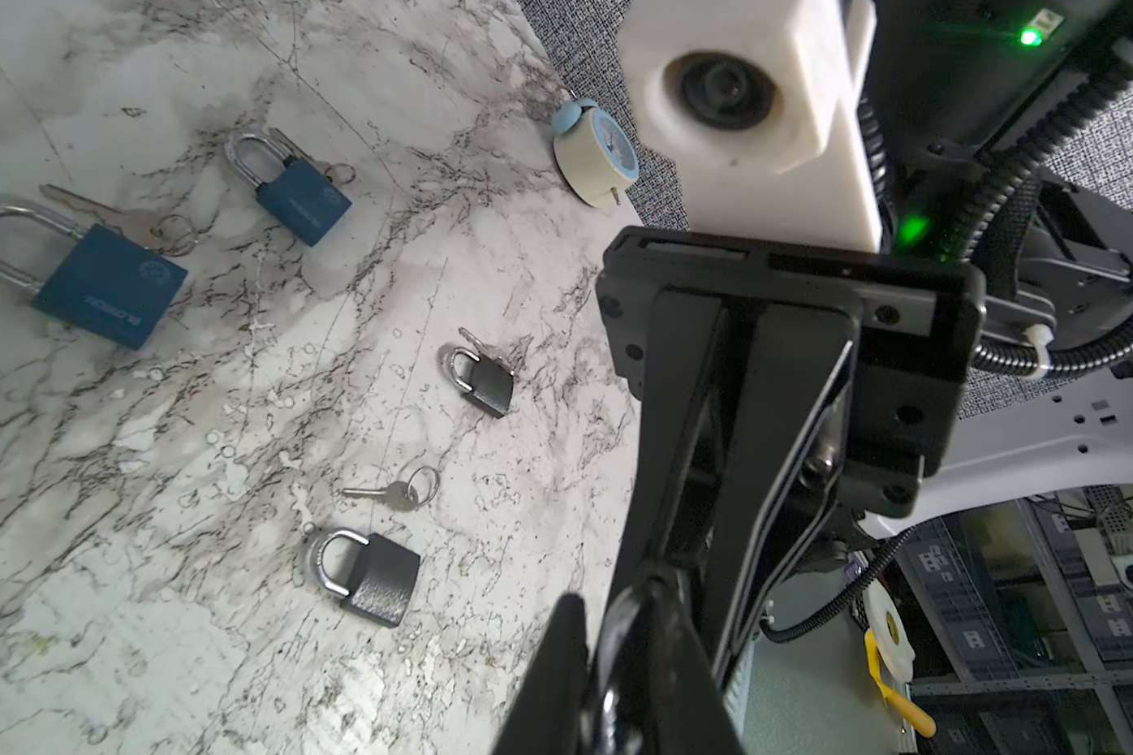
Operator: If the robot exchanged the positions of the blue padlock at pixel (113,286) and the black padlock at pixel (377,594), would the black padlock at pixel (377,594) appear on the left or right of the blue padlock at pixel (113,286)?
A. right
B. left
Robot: B. left
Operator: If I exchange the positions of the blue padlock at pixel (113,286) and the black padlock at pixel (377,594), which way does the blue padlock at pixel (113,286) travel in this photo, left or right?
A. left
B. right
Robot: B. right
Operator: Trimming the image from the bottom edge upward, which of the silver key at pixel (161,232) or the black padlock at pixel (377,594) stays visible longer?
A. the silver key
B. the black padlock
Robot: A. the silver key
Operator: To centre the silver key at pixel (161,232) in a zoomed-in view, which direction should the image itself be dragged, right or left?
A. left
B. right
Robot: B. right
